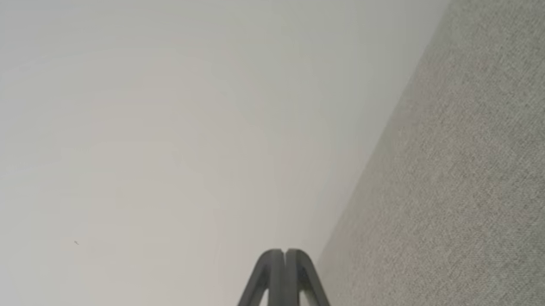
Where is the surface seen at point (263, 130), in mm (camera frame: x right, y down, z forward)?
(-12, -30, 592)

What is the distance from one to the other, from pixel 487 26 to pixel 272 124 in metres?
0.365

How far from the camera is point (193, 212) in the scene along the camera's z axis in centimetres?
62.1

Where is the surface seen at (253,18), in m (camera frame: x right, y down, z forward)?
(-0.023, -0.160, 0.524)

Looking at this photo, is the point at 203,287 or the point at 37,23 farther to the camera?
the point at 203,287

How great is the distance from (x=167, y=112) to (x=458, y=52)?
389 millimetres

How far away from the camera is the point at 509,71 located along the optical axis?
0.702 feet

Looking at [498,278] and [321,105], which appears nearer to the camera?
[498,278]

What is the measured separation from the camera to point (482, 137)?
217mm

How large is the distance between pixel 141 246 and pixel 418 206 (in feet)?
1.615

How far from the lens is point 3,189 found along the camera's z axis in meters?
0.581

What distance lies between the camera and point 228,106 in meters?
0.571

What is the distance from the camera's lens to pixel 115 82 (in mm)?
544

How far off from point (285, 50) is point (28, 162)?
0.369 m

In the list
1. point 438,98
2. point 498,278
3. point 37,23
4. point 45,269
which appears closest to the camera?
point 498,278

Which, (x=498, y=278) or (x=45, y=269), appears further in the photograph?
(x=45, y=269)

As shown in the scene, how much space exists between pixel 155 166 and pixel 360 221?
33.5 centimetres

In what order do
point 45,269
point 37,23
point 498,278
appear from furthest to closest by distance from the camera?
point 45,269
point 37,23
point 498,278

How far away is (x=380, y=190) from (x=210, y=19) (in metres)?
0.311

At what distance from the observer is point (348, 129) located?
0.607 m

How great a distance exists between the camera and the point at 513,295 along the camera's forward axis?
0.169 meters

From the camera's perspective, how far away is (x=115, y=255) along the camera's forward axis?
650mm

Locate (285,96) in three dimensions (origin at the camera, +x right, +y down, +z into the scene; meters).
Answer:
(0.017, -0.075, 0.572)
